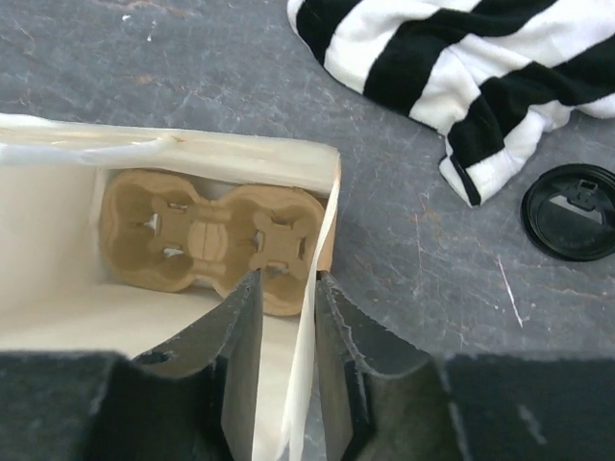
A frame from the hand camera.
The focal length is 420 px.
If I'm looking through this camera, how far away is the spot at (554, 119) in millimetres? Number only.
429
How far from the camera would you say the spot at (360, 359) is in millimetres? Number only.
72
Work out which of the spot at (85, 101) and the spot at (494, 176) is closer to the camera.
spot at (494, 176)
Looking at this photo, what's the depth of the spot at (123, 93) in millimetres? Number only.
479
